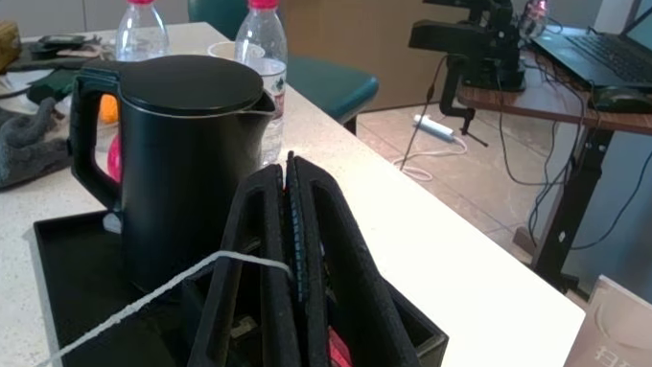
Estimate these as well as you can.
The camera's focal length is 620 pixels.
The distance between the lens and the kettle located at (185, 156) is 0.478 m.
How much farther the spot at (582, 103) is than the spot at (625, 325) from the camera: 0.786 m.
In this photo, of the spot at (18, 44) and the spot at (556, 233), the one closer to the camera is the spot at (18, 44).
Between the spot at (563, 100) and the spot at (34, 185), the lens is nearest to the spot at (34, 185).
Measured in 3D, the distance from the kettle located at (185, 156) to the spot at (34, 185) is 0.306 m.
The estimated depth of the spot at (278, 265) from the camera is 0.099 m.
